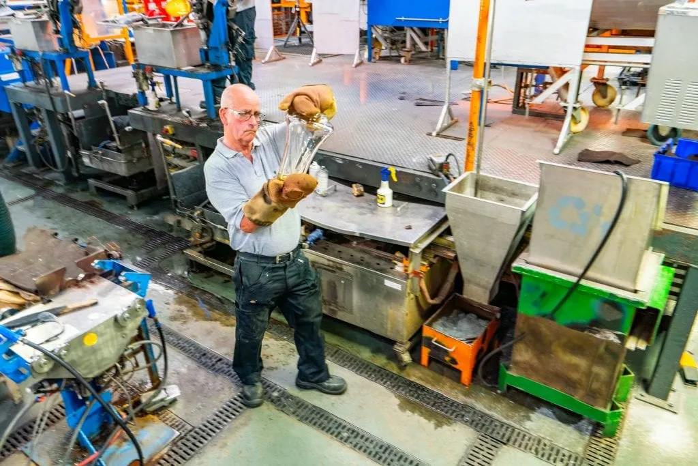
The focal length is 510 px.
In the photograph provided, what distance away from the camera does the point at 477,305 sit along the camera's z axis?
2.99 metres

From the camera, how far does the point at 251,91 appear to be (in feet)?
7.25

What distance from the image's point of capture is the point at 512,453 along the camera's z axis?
2.40m

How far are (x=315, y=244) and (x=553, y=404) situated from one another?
1.58 meters

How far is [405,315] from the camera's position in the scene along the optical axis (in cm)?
282

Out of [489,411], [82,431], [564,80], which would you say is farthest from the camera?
[564,80]

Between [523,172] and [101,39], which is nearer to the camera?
[523,172]

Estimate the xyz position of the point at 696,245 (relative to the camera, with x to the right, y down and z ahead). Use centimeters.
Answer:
(151, 6, 221)

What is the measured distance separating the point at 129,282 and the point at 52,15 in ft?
11.8

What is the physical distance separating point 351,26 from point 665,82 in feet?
13.0

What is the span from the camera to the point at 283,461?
2.39 meters

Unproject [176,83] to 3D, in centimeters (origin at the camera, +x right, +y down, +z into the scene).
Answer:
(-143, -123, 418)

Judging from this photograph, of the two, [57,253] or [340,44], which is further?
[340,44]

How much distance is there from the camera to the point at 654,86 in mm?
2357

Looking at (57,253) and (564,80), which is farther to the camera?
(564,80)

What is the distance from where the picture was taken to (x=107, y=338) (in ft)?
6.35

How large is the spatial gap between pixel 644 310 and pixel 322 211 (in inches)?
69.0

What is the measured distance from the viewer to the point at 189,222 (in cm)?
381

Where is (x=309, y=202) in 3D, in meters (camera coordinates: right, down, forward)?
(-0.24, -0.19, 3.10)

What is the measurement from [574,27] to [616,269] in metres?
1.58

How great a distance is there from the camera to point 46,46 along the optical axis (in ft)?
15.8

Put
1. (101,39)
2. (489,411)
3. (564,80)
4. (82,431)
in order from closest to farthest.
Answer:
1. (82,431)
2. (489,411)
3. (564,80)
4. (101,39)

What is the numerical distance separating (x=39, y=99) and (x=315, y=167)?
3502 millimetres
